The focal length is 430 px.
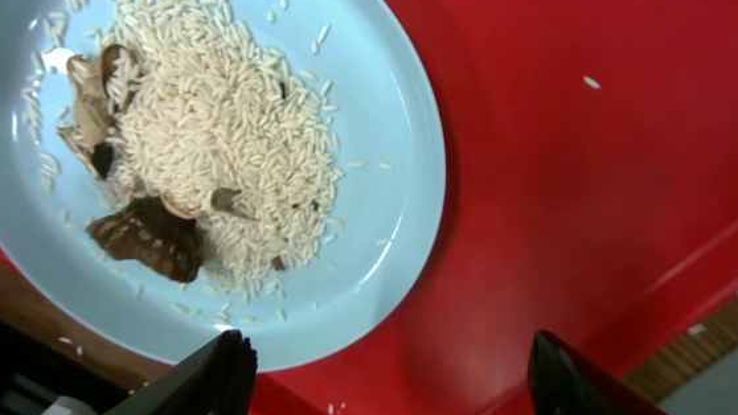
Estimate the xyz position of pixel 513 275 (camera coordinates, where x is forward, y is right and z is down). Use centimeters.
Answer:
(18.9, 6.5, 3.0)

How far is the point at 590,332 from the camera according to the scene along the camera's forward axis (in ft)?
0.642

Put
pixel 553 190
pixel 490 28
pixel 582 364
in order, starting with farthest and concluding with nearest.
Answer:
pixel 553 190 → pixel 490 28 → pixel 582 364

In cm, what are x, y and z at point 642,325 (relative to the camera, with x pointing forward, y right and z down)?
(18.4, 12.2, 5.3)

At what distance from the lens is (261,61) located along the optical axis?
159 millimetres

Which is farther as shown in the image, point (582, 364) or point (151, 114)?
point (151, 114)

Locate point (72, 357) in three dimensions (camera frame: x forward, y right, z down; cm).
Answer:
(23.8, -15.9, 8.1)

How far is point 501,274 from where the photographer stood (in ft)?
0.620

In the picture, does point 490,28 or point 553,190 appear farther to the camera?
point 553,190

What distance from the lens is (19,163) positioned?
180mm

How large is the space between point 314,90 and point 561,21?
0.093m

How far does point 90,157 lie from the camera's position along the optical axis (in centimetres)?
17.2

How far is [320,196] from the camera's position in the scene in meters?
0.177

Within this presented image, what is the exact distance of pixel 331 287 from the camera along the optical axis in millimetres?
195

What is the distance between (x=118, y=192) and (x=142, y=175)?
0.015 m

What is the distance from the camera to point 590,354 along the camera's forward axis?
0.195 meters

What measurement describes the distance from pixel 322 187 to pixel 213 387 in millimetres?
105

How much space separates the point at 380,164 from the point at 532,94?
64mm

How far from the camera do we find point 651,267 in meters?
0.181

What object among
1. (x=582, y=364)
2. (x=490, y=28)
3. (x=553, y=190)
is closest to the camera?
(x=582, y=364)

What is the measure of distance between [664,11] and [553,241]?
3.74 inches

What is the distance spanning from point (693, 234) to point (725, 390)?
90 millimetres
